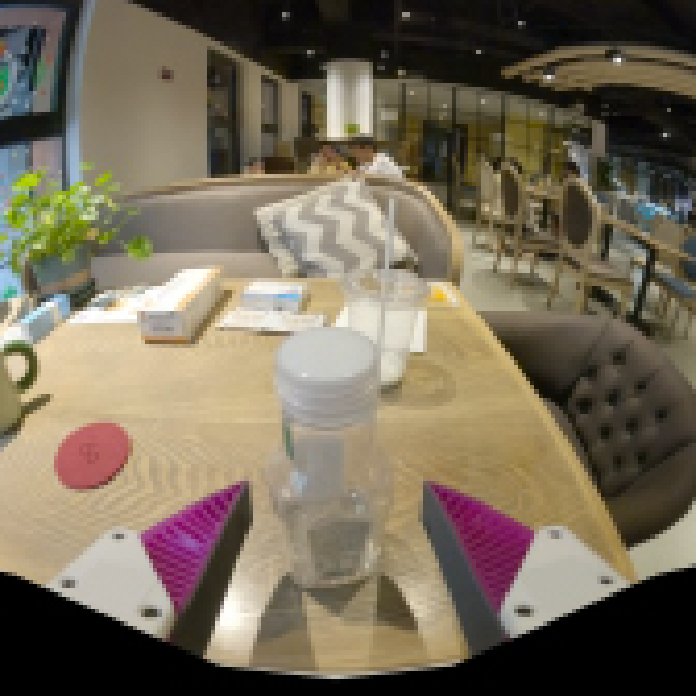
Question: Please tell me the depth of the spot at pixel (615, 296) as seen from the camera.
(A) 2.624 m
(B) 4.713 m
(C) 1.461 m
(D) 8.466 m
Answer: (A) 2.624 m

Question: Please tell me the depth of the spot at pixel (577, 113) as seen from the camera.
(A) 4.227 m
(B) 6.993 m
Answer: (A) 4.227 m

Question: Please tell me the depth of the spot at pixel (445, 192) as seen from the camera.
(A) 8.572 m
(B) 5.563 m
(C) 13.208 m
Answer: (B) 5.563 m

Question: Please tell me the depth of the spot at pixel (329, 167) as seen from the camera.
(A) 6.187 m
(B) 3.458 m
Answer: (B) 3.458 m

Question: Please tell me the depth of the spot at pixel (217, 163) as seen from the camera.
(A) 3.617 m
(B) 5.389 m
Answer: (A) 3.617 m

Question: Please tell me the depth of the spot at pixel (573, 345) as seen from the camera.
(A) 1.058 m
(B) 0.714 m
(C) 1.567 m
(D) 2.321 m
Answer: (B) 0.714 m

